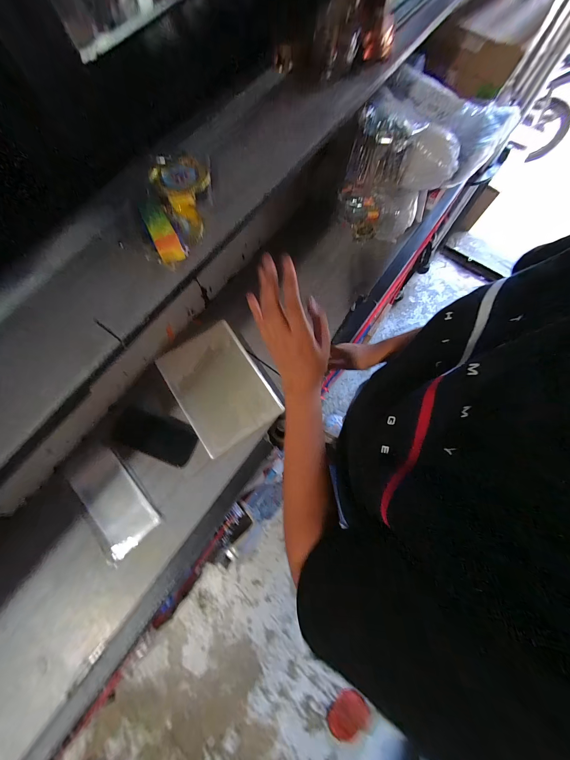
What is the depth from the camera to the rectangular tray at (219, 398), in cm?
57.3
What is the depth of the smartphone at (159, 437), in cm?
53.3
